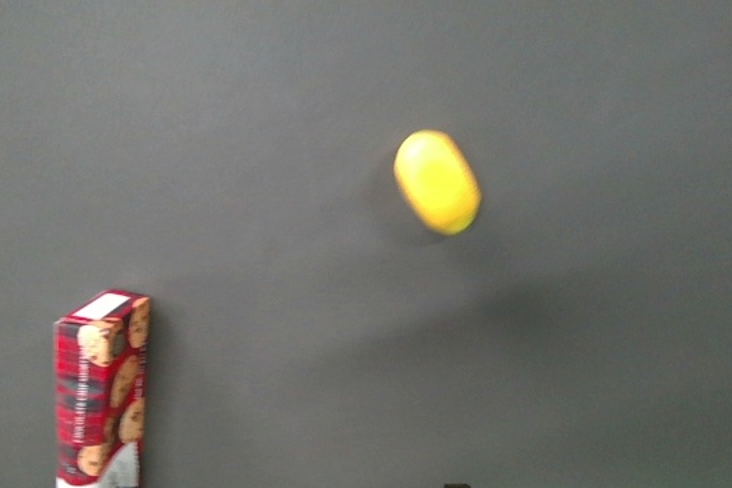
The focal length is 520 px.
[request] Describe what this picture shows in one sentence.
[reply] A blurry, rounded yellow object and a red box with cookies pictured on it are on a plain grey surface.
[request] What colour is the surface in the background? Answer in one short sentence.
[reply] The surface is grey.
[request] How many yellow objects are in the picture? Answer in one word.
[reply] One
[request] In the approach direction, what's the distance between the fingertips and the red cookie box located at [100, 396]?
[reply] The red cookie box located at [100, 396] is 25.7cm ahead.
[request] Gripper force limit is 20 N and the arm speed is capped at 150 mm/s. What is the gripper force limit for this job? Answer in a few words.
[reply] 20 N
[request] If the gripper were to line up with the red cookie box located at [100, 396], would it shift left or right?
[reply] left
